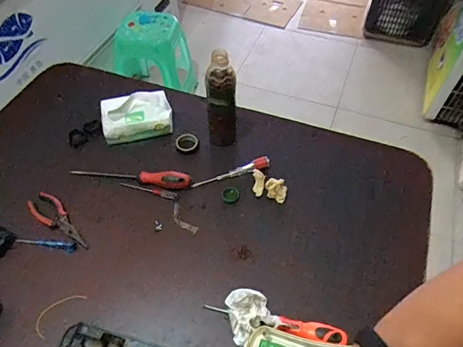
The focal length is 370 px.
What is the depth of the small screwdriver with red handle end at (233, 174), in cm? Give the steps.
Edge pixels: (191, 188), (269, 158)
True size across the line of sight ≈ 16.7 cm
Apparent size = √((269 − 191)² + (188 − 158)²) = 84 px
Distance from the camera = focal length × true size ÷ apparent size = 370 × 16.7 ÷ 84 = 73.6 cm
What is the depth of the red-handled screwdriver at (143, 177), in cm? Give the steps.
Edge pixels: (71, 174), (187, 174)
True size across the line of sight ≈ 23.0 cm
Apparent size = 187 − 71 = 116 px
Distance from the camera = focal length × true size ÷ apparent size = 370 × 23.0 ÷ 116 = 73.4 cm
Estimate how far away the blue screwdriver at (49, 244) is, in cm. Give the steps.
Edge pixels: (16, 239), (76, 248)
True size across the line of sight ≈ 11.0 cm
Apparent size = √((76 − 16)² + (248 − 239)²) = 61 px
Distance from the camera = focal length × true size ÷ apparent size = 370 × 11.0 ÷ 61 = 66.7 cm
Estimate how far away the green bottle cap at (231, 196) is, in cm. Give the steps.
Edge pixels: (221, 195), (239, 195)
True size across the line of sight ≈ 3.5 cm
Apparent size = 239 − 221 = 18 px
Distance from the camera = focal length × true size ÷ apparent size = 370 × 3.5 ÷ 18 = 71.9 cm
